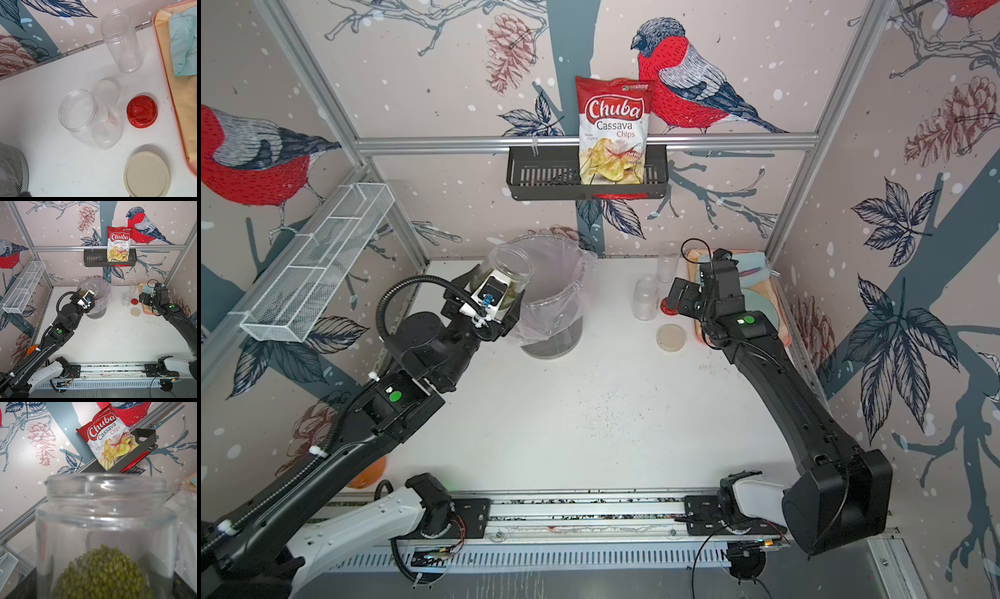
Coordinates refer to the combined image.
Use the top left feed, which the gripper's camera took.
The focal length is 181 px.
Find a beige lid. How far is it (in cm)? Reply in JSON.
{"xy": [147, 177], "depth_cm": 31.5}
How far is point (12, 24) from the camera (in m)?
0.46
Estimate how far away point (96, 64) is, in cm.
46.9
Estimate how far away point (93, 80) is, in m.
0.45
